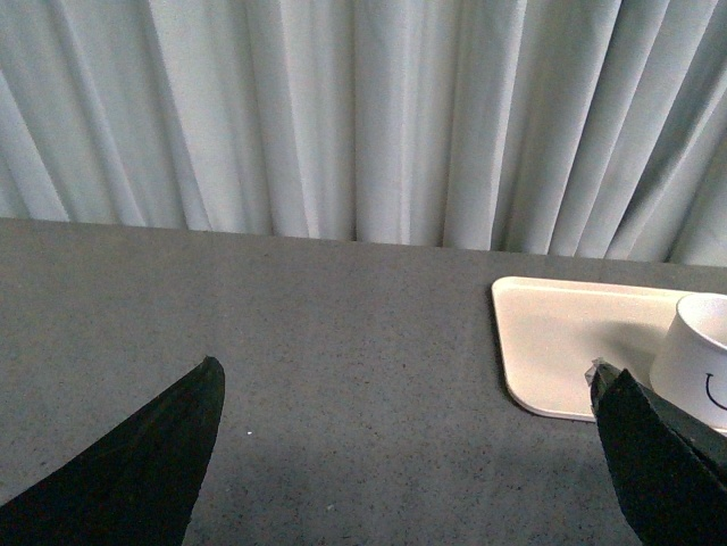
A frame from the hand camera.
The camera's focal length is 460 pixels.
<question>Please say whether the mug lies to the right of the robot's hand.</question>
<answer>Yes</answer>
<question>if the hand moves 14 centimeters straight ahead, does it still fall short of the mug</question>
<answer>Yes</answer>
<question>Robot, how far up or down in your own frame do you need to shift to line up with the mug (cm)? Digits only. Count down as positive.</question>
<answer>19.2</answer>
